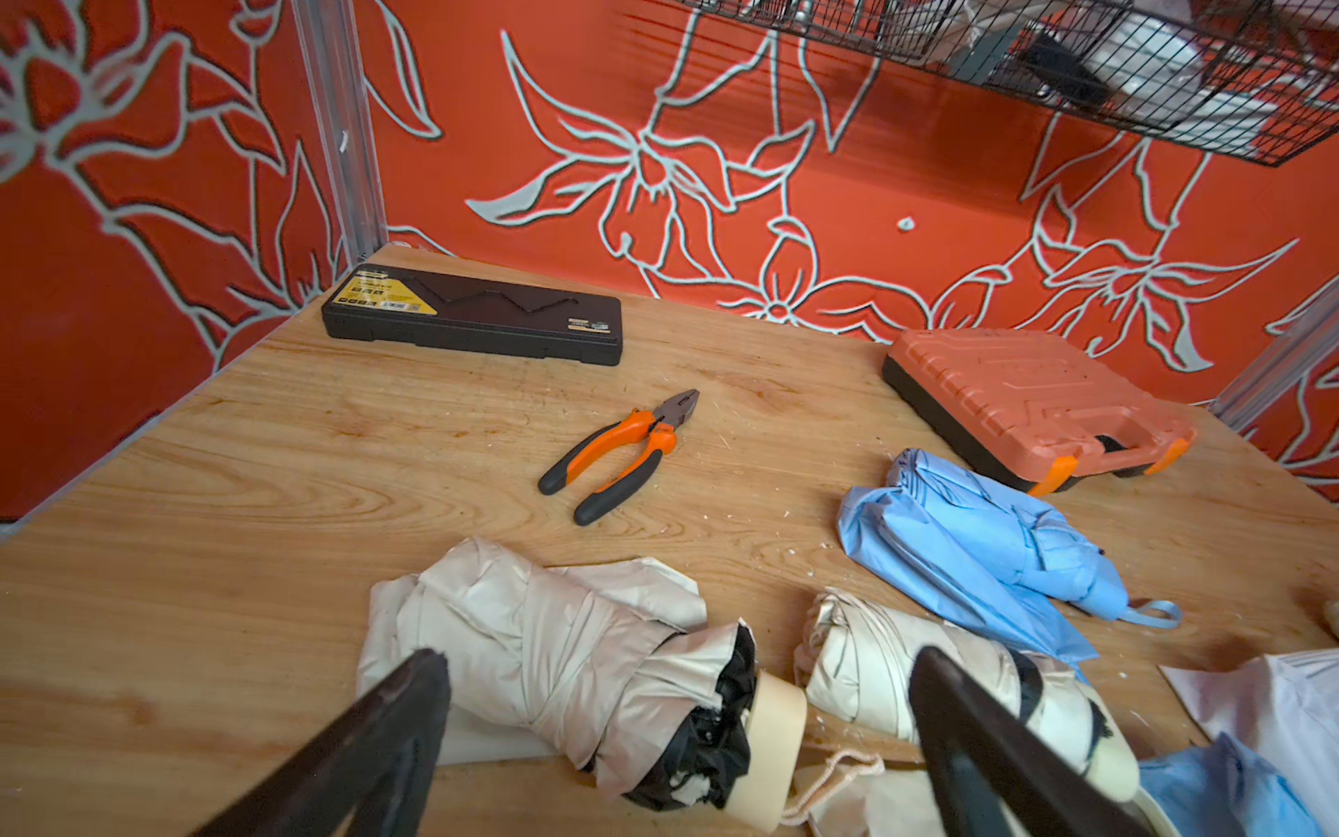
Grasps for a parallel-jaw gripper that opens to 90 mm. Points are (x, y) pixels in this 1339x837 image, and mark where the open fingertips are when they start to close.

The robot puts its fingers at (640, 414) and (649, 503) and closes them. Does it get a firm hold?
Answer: Yes

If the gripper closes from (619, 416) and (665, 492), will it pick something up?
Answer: Yes

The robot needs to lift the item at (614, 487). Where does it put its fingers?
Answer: [[603, 424], [674, 475]]

